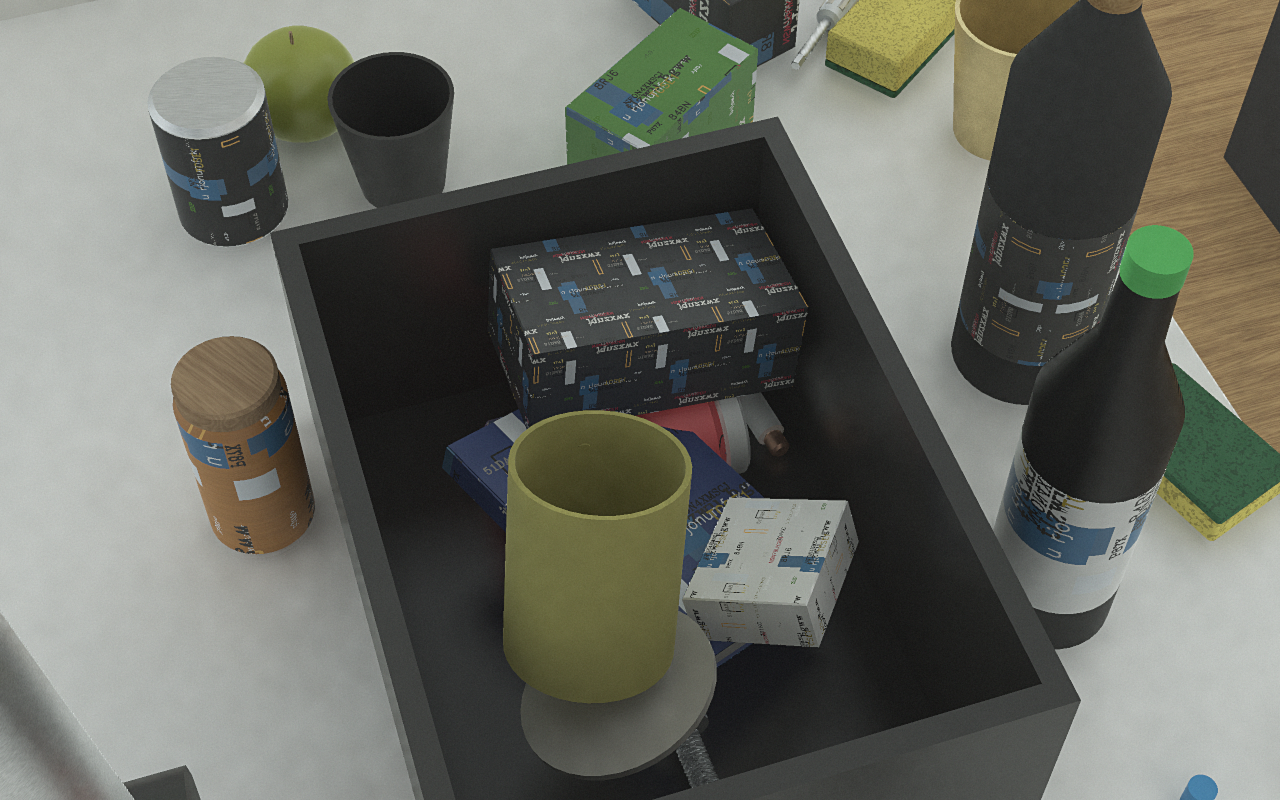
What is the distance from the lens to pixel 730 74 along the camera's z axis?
1249 millimetres

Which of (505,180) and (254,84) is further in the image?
(254,84)

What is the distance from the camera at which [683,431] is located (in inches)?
42.32

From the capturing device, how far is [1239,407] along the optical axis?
231.3 cm

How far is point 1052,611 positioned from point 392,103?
22.18 inches

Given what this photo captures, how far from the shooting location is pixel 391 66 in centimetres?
125.1

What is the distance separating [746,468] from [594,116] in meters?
0.272

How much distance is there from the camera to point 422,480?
1.133 metres

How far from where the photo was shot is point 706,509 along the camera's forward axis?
1037 mm

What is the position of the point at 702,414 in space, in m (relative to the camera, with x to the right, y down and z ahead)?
(0.036, 0.008, 1.079)

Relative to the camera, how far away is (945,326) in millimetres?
1211

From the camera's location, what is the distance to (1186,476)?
110.9 cm

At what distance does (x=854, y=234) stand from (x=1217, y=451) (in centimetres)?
28.4

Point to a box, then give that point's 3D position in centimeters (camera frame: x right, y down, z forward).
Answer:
[645, 317], at (0.3, -4.6, 103.0)

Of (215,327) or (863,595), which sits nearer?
(863,595)

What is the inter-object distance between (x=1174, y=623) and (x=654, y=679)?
0.345 meters

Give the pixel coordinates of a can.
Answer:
(219, 150)

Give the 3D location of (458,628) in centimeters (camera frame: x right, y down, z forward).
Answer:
(-10.4, 13.1, 107.0)

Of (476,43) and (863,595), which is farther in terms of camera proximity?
(476,43)
